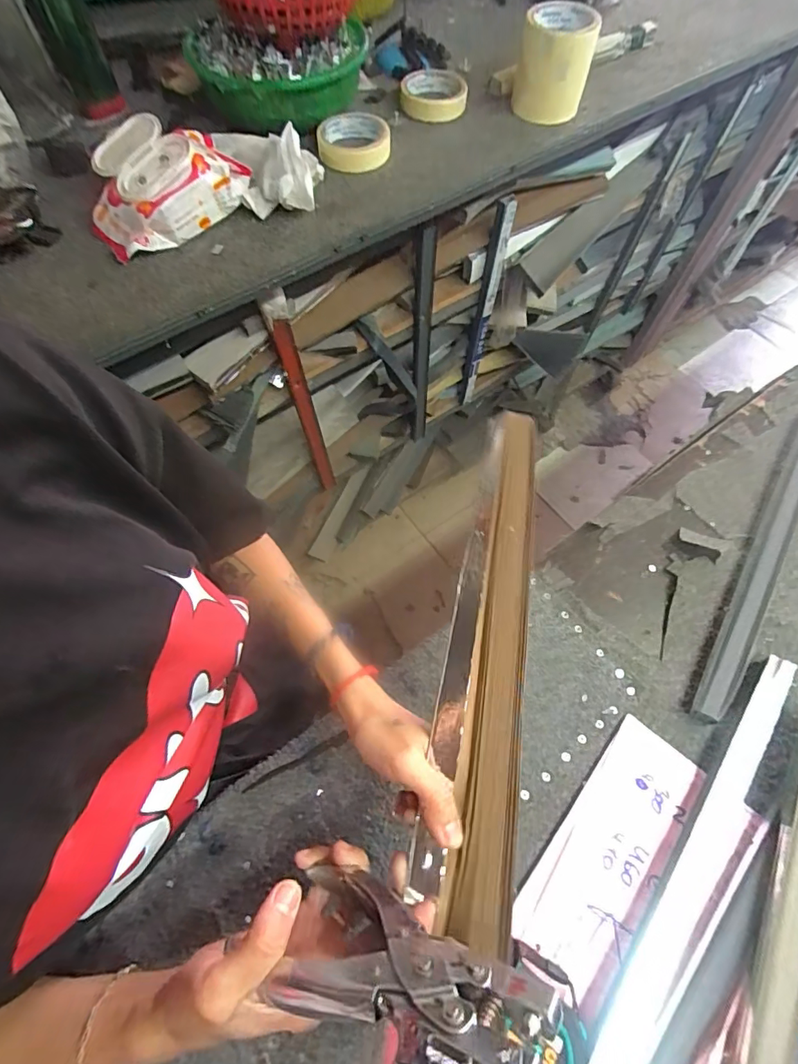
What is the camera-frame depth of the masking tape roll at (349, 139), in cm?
61.4
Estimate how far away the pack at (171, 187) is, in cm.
53.3
